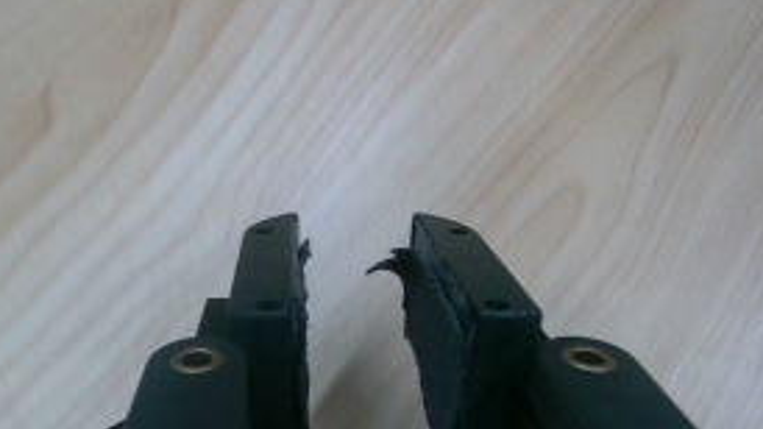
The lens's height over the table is 12.3 cm.
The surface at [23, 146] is 0.0 cm above the table.
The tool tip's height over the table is 2.1 cm.
